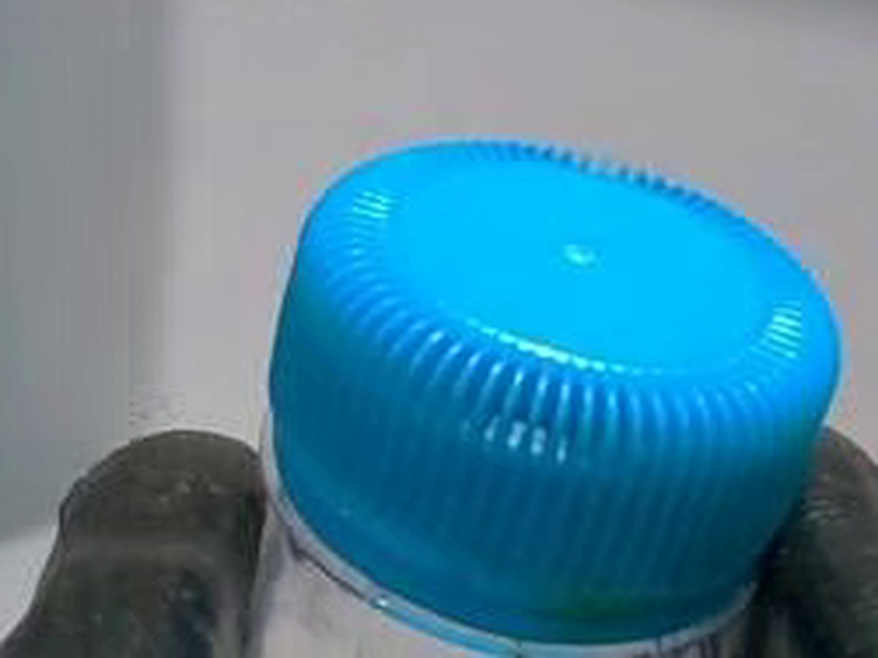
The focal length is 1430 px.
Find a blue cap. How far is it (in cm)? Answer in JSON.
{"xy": [557, 393], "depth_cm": 6.8}
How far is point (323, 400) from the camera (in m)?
0.074
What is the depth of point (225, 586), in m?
0.073
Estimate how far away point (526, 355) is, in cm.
6.9
